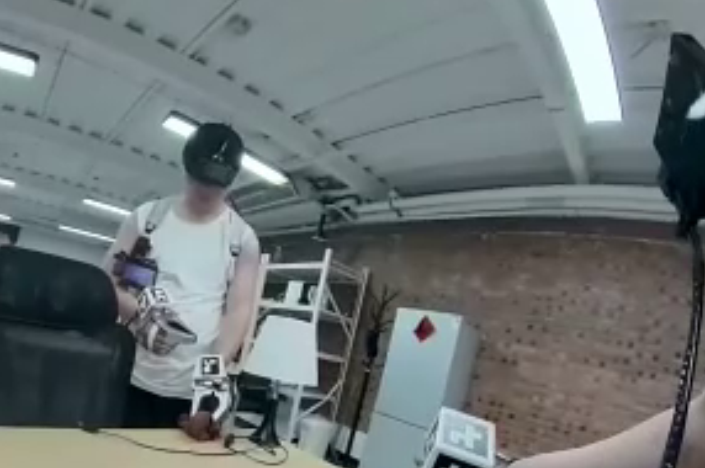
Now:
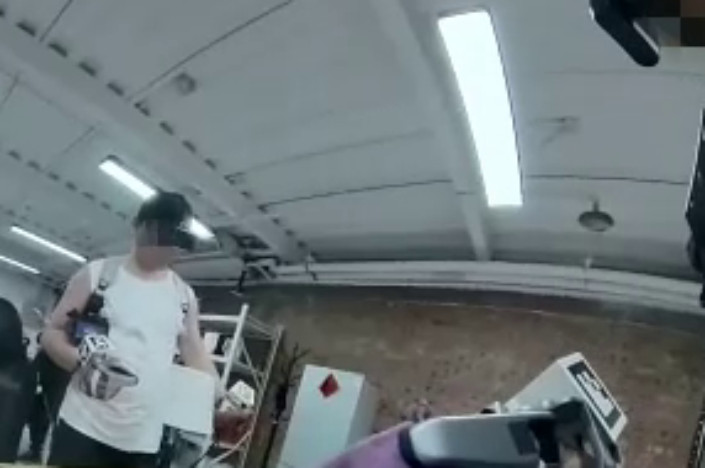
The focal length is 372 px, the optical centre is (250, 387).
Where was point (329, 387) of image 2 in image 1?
[424, 331]
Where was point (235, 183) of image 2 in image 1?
[304, 122]
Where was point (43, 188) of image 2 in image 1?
[108, 156]
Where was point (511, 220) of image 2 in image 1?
[610, 137]
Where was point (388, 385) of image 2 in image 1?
[486, 325]
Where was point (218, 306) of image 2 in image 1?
[300, 254]
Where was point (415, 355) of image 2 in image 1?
[514, 292]
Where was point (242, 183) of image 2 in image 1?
[312, 121]
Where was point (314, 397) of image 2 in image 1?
[408, 342]
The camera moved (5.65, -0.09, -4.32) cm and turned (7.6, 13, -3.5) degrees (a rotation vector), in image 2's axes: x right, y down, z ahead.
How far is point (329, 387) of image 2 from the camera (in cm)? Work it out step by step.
Match in image 1: (424, 331)
Lens distortion: too large to triangulate
Estimated depth ≈ 284.1 cm
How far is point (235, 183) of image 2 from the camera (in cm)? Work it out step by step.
Match in image 1: (304, 122)
Lens distortion: too large to triangulate
Estimated depth ≈ 301.8 cm
